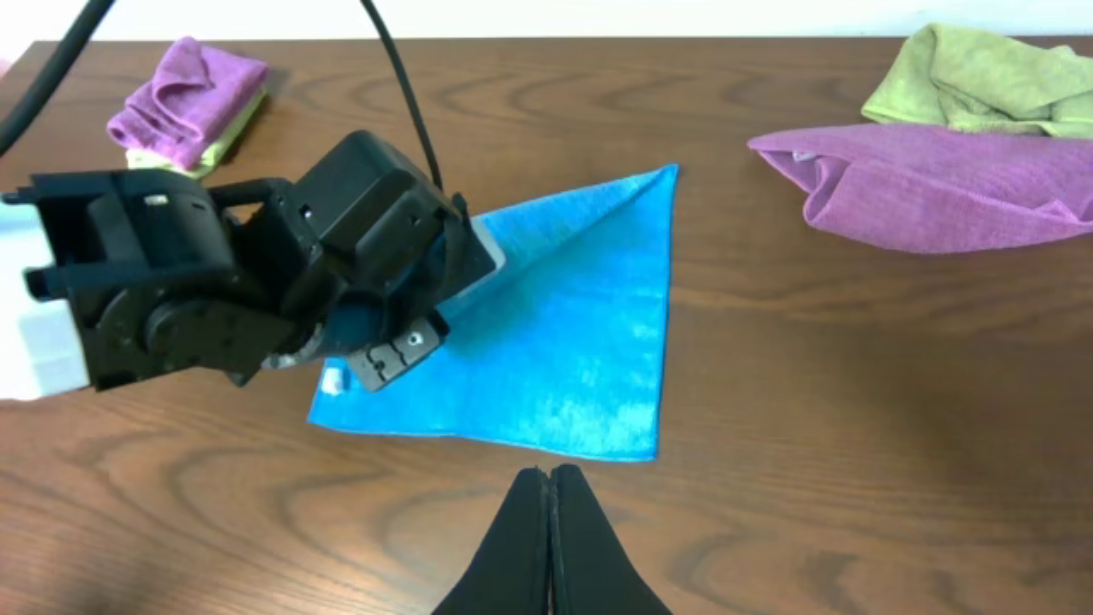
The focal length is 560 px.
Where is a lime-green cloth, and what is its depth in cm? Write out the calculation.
Location: (974, 82)
Edges: (976, 130), (987, 34)
Apparent size = √((987 − 976)² + (130 − 34)²) = 97 px
Physical size ≈ 8.4 cm
Depth = focal length × physical size ÷ apparent size = 560 × 8.4 ÷ 97 = 48.5 cm
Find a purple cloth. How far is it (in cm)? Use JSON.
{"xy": [919, 188], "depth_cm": 45.5}
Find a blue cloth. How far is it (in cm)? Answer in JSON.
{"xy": [543, 369], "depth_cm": 47.9}
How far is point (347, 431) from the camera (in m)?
0.48
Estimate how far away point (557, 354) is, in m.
0.48
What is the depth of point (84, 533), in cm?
47.8
